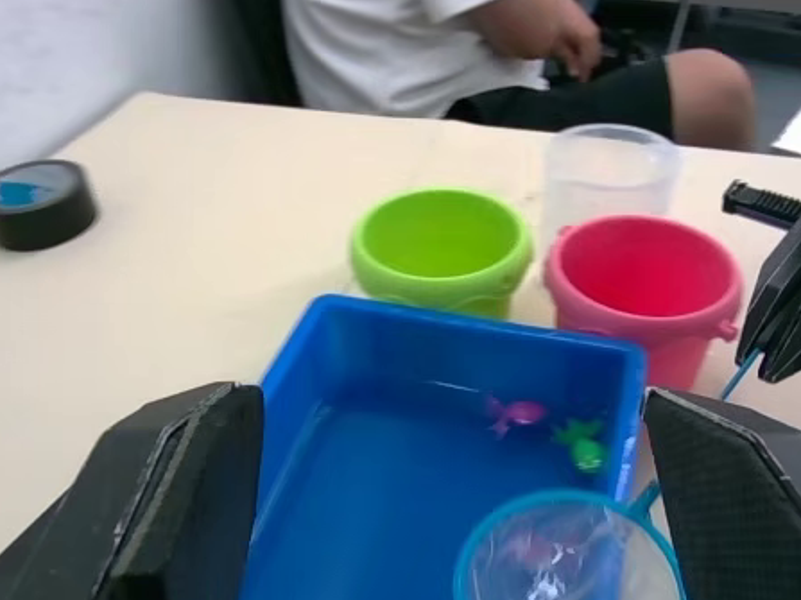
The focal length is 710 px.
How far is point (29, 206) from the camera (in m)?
0.599
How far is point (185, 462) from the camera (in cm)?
6.9
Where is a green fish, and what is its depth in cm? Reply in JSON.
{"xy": [588, 454], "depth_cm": 38.0}
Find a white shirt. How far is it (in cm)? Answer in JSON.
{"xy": [382, 38], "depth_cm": 94.1}
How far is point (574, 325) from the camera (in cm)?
40.4
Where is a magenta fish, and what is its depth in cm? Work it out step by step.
Position in the image: (520, 412)
Endpoints: (489, 416), (537, 422)
Apparent span = √((537 − 489)² + (422 − 416)²) = 48 px
Physical span ≈ 2.9 cm
Depth = focal length × physical span ÷ apparent span = 710 × 2.9 ÷ 48 = 42.9 cm
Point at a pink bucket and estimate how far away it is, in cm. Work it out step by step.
Position in the image: (604, 278)
Endpoints: (559, 235), (726, 339)
Apparent span = √((726 − 559)² + (339 − 235)²) = 197 px
Physical span ≈ 11.7 cm
Depth = focal length × physical span ÷ apparent span = 710 × 11.7 ÷ 197 = 42.2 cm
